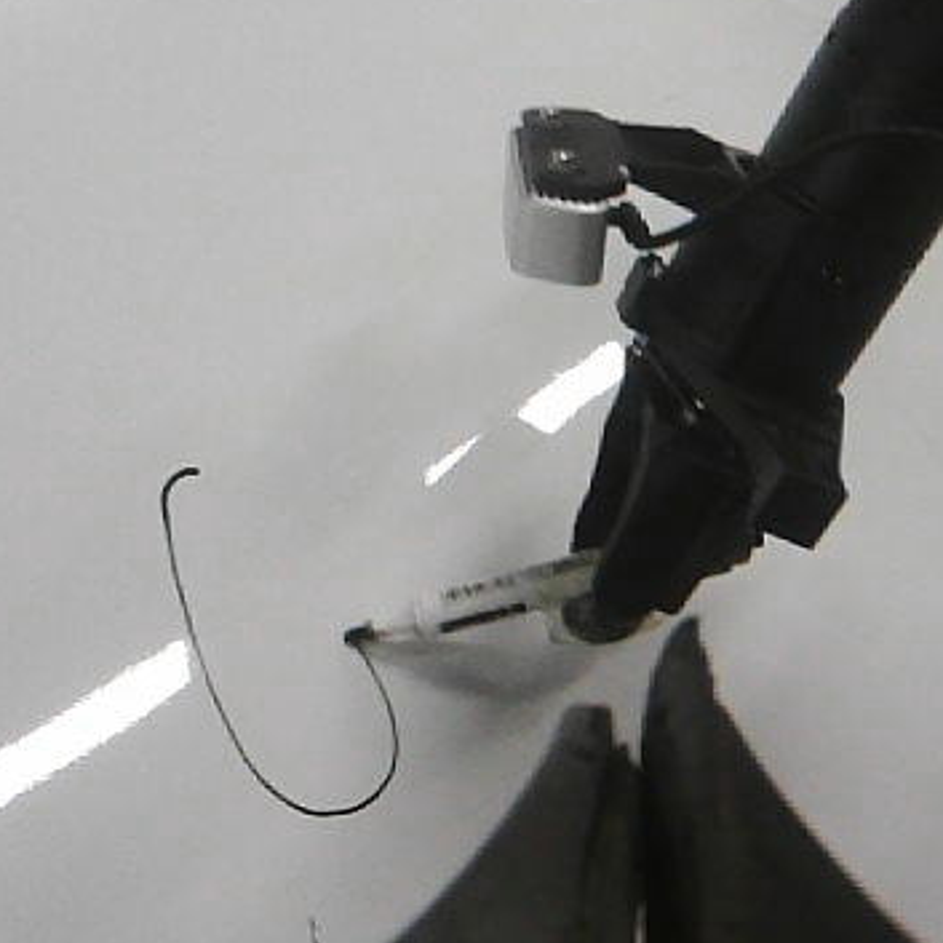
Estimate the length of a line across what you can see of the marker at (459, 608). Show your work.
Actual size ≈ 8.4 cm
Endpoints: (346, 640), (593, 572)
Size in pixels = sqrt((593 - 346)^2 + (640 - 572)^2) = 256 px
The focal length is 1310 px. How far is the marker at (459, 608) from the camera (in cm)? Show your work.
Distance = focal length * actual size / size in pixels = 1310 * 8.4 / 256 = 43.0 cm
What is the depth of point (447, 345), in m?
0.48
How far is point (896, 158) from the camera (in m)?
0.34
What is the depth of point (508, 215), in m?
0.35
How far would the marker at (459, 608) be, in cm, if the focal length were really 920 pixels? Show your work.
Distance = focal length * actual size / size in pixels = 920 * 8.4 / 256 = 30.2 cm
